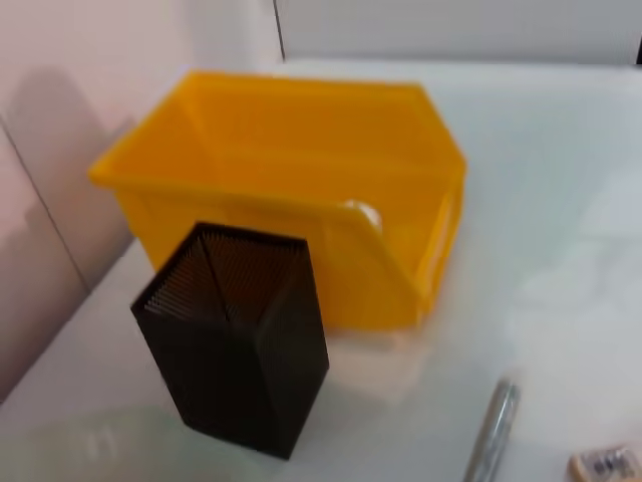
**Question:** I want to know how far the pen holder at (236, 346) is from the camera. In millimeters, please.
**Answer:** 296mm

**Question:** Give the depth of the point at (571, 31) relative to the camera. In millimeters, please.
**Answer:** 650mm

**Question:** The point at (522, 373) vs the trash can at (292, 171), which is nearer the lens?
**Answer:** the point at (522, 373)

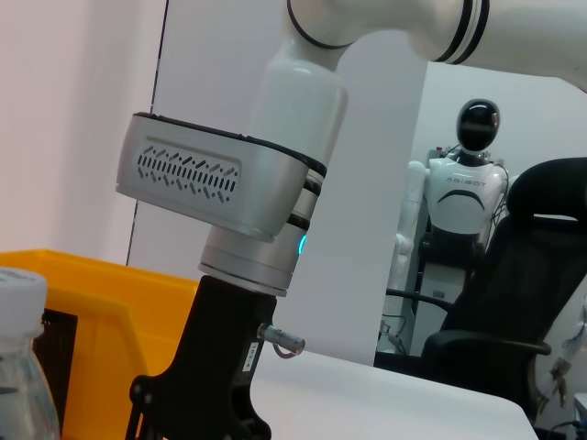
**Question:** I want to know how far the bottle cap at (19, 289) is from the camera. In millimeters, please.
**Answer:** 184mm

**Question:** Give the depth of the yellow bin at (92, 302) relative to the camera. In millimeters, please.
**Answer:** 420mm

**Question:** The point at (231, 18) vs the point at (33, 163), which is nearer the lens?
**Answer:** the point at (33, 163)

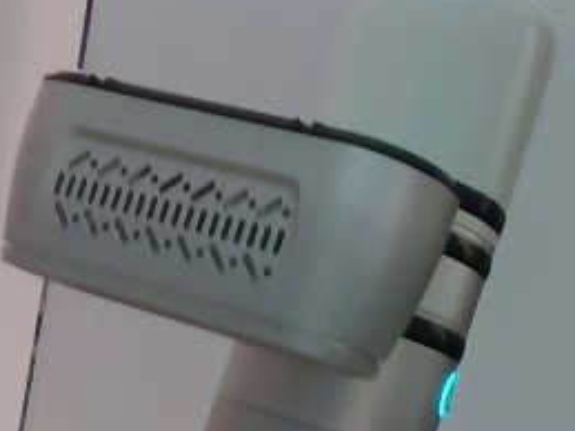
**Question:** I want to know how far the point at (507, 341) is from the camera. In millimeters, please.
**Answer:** 801mm

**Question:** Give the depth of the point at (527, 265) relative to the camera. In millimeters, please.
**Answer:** 801mm

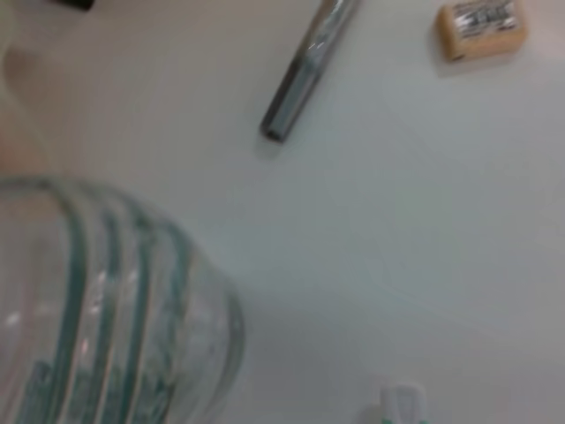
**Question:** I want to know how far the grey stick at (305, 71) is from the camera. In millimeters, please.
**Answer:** 225mm

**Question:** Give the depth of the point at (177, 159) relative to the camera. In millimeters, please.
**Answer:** 231mm

